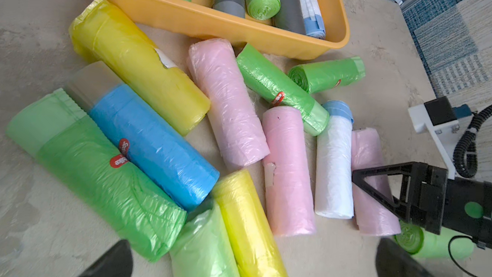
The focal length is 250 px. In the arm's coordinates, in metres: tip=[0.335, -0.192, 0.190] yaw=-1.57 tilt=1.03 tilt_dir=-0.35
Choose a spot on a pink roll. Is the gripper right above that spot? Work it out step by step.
Pink roll: pixel (368, 156)
Where the gripper would land: (175, 244)
Error right in the image ~ 0.247 m
Error up in the image ~ 0.098 m
Image right, in the arm's axes = (cos(yaw), sin(yaw)) = (cos(-1.57), sin(-1.57)) = (0.001, -1.000)
Image up, in the arm's axes = (-sin(yaw), cos(yaw)) = (1.000, 0.001)
Move = error right * image right + error up * image up = 0.247 * (0.001, -1.000) + 0.098 * (1.000, 0.001) = (0.098, -0.247) m
New position = tip + move = (0.335, -0.192) + (0.098, -0.247) = (0.433, -0.439) m
Length of the move = sqrt(0.098**2 + (-0.247)**2) = 0.266 m
Lined up (within 0.02 m)? 0.266 >= 0.02, so no
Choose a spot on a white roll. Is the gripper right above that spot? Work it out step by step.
White roll: pixel (334, 169)
Where the gripper would land: (175, 244)
Error right in the image ~ 0.188 m
Error up in the image ~ 0.077 m
Image right, in the arm's axes = (cos(yaw), sin(yaw)) = (cos(-1.57), sin(-1.57)) = (0.001, -1.000)
Image up, in the arm's axes = (-sin(yaw), cos(yaw)) = (1.000, 0.001)
Move = error right * image right + error up * image up = 0.188 * (0.001, -1.000) + 0.077 * (1.000, 0.001) = (0.077, -0.188) m
New position = tip + move = (0.335, -0.192) + (0.077, -0.188) = (0.412, -0.380) m
Length of the move = sqrt(0.077**2 + (-0.188)**2) = 0.203 m
Lined up (within 0.02 m)? 0.203 >= 0.02, so no
